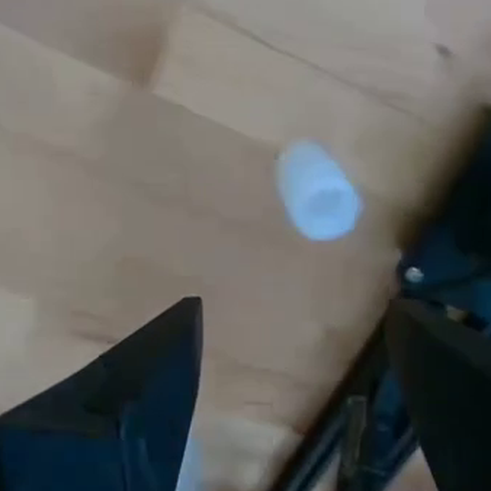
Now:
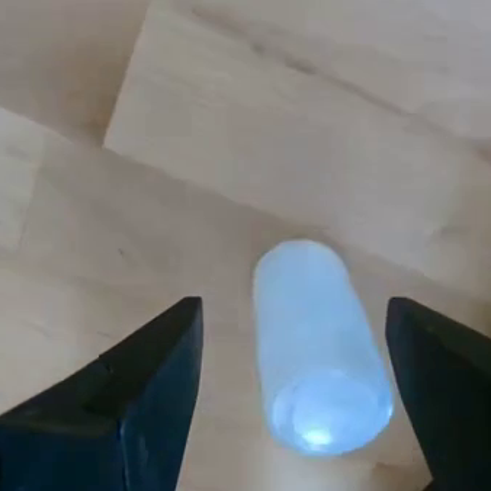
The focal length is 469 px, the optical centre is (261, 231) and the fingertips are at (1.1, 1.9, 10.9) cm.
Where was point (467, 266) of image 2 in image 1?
[374, 173]
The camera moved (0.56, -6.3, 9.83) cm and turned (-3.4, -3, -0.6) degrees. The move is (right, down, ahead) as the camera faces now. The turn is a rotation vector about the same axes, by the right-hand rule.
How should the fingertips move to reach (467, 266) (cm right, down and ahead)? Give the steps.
Same point in image 1: (374, 173)
Lens distortion: small
Corrected for the turn = (374, 173) rotated by (3.4, 3, 0.6) degrees = (402, 145)
Parallax in y = 145 − 266 = -121 px
Pixels from centre = 145 − 231 = -86 px
Depth = (focal length × move down − pixels from centre × move ahead) / parallax = (469 × (-6.3) − (-86) × 9.83) / (-121) = (-2954.7 − (-845.38)) / (-121) = -2109.32 / (-121) = 17.4 cm
Right of the camera = (x − centre x) × depth / focal length = (467 − 261) × 17.4 / 469 = 7.6 cm
Down from the camera = (y − centre y) × depth / focal length = (266 − 231) × 17.4 / 469 = 1.3 cm
Offset = (right, down, depth) − fingertips = (7.6, 1.3, 17.4) − (1.1, 1.9, 10.9) = (6.5, -0.6, 6.5) cm
If I closed now, would that point be between the fingertips? no
